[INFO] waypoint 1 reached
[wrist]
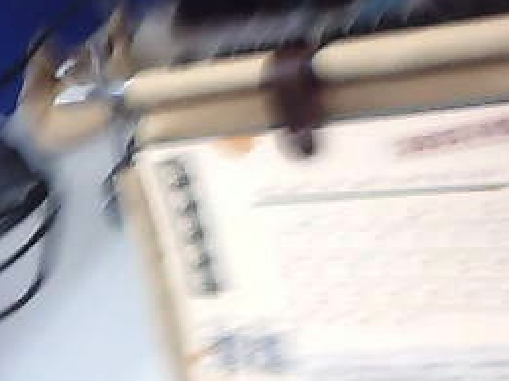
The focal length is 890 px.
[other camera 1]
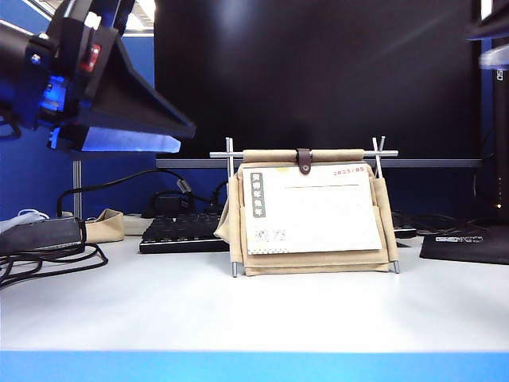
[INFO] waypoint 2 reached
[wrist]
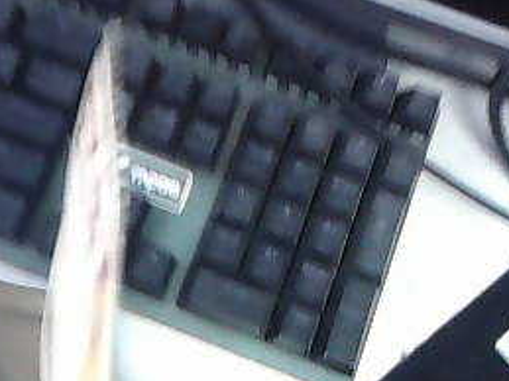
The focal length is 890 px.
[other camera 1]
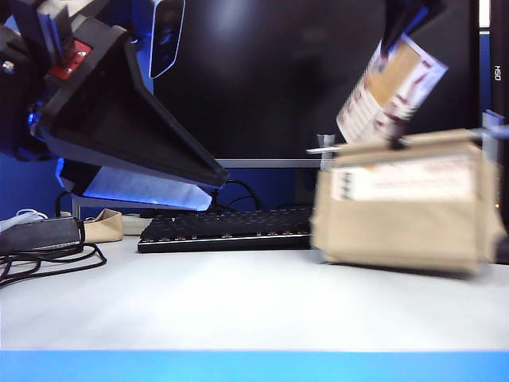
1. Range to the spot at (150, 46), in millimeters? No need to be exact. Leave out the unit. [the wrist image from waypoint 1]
728
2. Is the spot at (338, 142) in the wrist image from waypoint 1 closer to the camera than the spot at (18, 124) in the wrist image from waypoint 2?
yes
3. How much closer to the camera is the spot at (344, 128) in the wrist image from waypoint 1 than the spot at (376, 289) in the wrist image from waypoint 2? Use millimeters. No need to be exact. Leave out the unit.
61
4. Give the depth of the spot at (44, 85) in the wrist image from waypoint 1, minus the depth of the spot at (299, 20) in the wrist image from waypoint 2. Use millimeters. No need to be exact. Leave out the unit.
346
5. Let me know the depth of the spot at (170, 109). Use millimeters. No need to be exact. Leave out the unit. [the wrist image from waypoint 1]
358
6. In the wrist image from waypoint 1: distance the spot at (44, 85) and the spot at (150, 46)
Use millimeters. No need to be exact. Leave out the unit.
98
